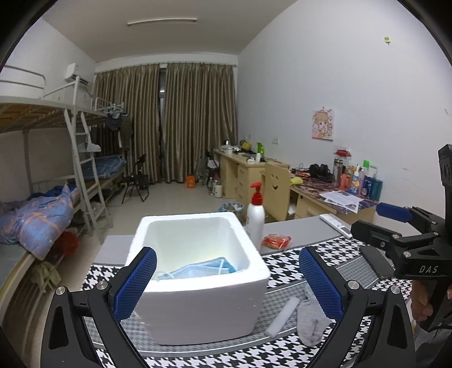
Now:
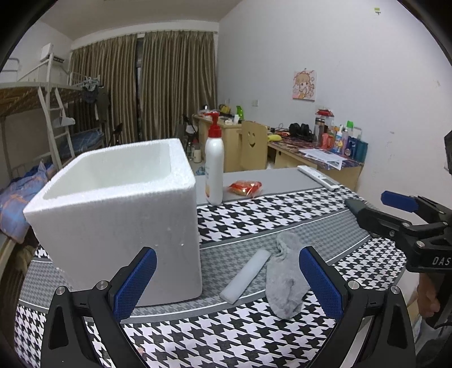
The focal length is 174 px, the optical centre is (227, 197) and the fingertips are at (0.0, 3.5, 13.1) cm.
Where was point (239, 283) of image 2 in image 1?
[278, 323]
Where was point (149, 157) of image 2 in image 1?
[209, 229]
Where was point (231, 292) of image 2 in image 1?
[273, 330]
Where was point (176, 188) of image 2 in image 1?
[261, 277]
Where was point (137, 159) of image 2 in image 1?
[198, 228]
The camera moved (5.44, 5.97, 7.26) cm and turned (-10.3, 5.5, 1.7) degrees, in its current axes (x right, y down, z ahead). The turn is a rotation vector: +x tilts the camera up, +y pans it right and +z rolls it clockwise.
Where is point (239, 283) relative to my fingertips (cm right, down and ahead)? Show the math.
In image 1: (278, 323)
Lens distortion: too large to triangulate
Depth ≈ 20.3 cm
Right of the camera ≈ 1.5 cm
Down from the camera ≈ 11.0 cm
From the fingertips = (right, down, depth) − fingertips = (1.5, 11.0, 20.3) − (0.0, 3.5, 13.1) = (1.5, 7.5, 7.2) cm
Between the fingers? no
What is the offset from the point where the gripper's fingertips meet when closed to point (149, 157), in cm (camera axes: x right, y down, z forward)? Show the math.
In image 1: (209, 229)
Lens distortion: too large to triangulate
Depth ≈ 23.5 cm
Right of the camera ≈ -11.7 cm
Down from the camera ≈ -5.8 cm
From the fingertips = (right, down, depth) − fingertips = (-11.7, -5.8, 23.5) − (0.0, 3.5, 13.1) = (-11.7, -9.3, 10.4) cm
Between the fingers? no
